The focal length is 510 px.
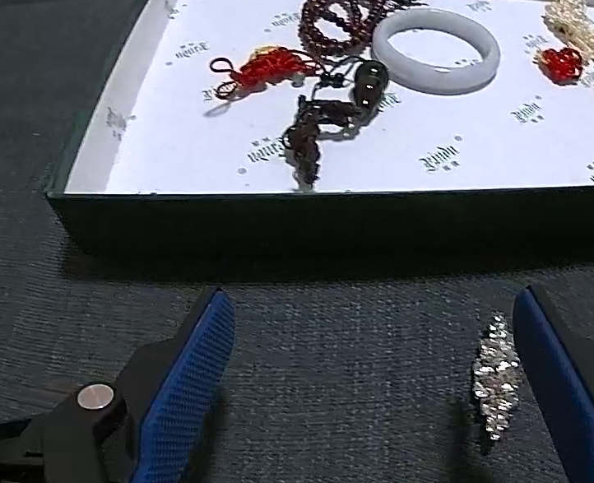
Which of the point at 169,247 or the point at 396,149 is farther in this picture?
the point at 396,149

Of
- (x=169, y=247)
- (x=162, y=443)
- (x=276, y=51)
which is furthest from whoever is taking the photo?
(x=276, y=51)

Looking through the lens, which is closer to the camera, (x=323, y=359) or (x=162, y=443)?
(x=162, y=443)

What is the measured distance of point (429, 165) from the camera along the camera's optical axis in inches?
8.02

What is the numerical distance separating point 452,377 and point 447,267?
4.2cm

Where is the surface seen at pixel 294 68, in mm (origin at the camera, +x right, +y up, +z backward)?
(-3, 83, -236)

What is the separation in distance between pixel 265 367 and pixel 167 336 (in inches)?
1.36

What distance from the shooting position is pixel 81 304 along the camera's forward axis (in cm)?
17.3

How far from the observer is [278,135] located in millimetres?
217

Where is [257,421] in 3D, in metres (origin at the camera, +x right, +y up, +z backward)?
(-0.013, -0.055, -0.148)

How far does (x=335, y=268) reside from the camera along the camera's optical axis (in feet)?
0.58

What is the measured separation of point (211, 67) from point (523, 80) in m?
0.17

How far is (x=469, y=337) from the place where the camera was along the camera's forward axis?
161mm

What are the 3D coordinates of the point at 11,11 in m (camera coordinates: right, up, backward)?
(-0.223, 0.159, -0.309)

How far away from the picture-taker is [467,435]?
141mm

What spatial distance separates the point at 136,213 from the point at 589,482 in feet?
0.47

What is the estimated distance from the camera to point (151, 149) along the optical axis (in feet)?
0.70

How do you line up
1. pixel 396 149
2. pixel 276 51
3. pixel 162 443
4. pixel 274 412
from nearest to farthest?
pixel 162 443
pixel 274 412
pixel 396 149
pixel 276 51

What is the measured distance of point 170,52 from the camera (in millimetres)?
258

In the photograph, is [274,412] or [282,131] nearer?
[274,412]

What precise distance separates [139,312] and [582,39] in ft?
0.91

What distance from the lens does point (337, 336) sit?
164 mm

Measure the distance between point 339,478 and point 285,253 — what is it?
0.255ft
